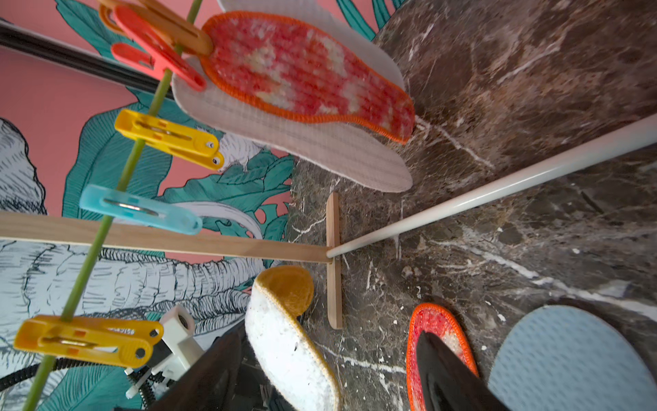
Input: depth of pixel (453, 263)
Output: 22.4 cm
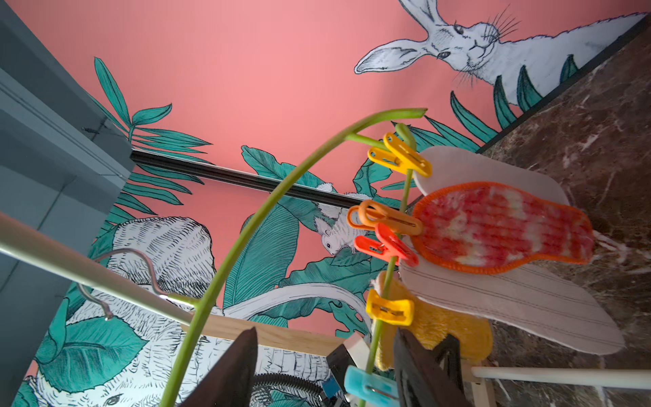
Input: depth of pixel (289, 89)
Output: 46.1 cm
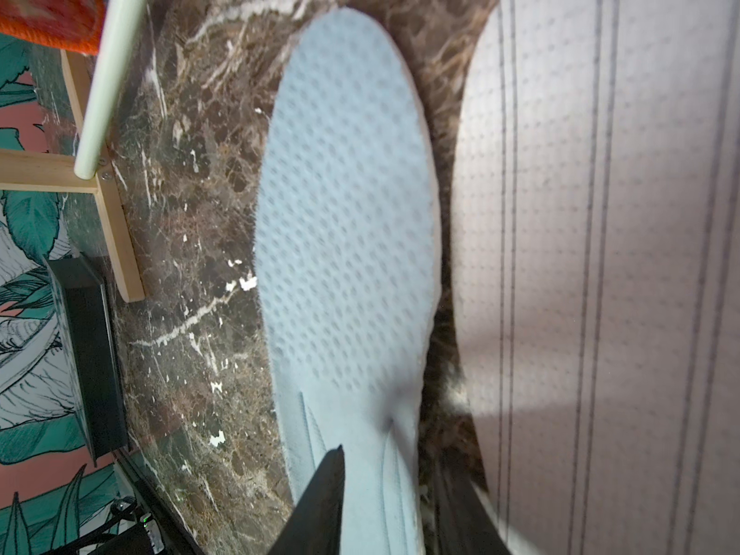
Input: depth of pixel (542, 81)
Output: 6.6 cm
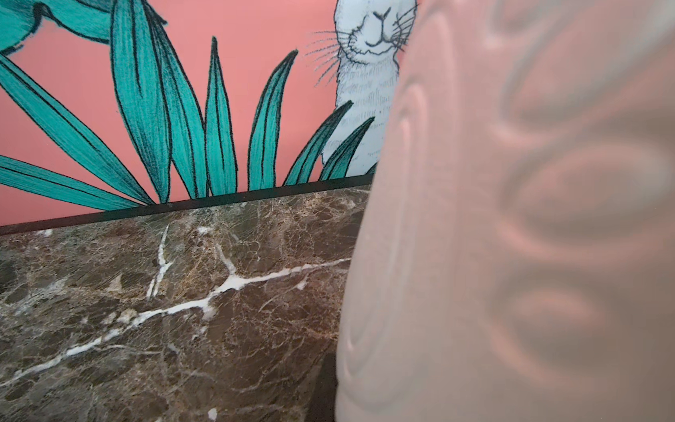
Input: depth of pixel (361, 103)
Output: 25.9 cm
